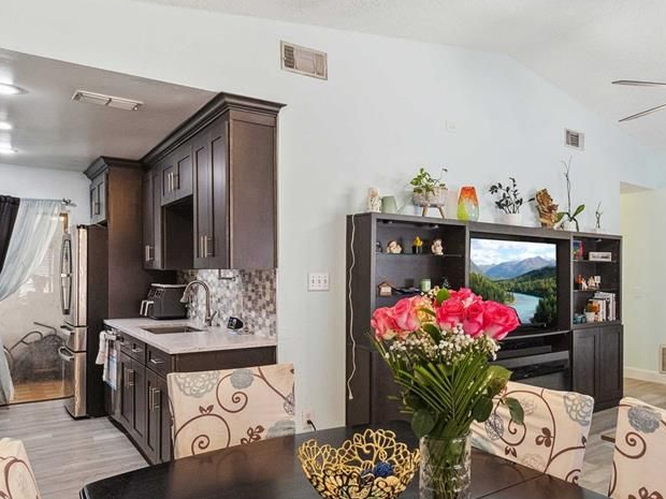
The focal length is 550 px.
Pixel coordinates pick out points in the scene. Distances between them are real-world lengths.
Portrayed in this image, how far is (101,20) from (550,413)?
301 cm

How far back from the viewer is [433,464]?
1.03 meters

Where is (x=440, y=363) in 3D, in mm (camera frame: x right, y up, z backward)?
(208, -218, -1016)

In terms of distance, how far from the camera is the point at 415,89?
4.25m

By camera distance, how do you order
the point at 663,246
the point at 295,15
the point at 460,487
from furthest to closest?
the point at 663,246 → the point at 295,15 → the point at 460,487

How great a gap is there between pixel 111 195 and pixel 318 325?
110 inches

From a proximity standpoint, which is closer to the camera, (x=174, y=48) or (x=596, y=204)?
(x=174, y=48)

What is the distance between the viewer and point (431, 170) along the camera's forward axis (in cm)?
432

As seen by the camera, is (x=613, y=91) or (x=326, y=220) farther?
(x=613, y=91)

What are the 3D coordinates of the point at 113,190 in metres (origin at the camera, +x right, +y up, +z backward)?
(-2.02, 0.53, -5.44)

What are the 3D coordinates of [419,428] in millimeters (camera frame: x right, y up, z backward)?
(168, -347, -1021)

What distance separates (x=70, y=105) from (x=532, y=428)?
3491mm

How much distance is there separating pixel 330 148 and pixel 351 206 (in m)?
0.42

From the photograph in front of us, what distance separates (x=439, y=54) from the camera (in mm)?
4389

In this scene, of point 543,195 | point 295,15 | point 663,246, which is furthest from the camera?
point 663,246

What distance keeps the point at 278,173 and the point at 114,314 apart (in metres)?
2.71

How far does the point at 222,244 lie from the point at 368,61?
1686mm

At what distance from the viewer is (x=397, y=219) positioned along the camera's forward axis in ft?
12.5

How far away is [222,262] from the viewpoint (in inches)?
143

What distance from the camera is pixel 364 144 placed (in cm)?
400

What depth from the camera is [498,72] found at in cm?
475

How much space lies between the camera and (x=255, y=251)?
3574mm

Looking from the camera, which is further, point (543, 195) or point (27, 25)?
point (543, 195)
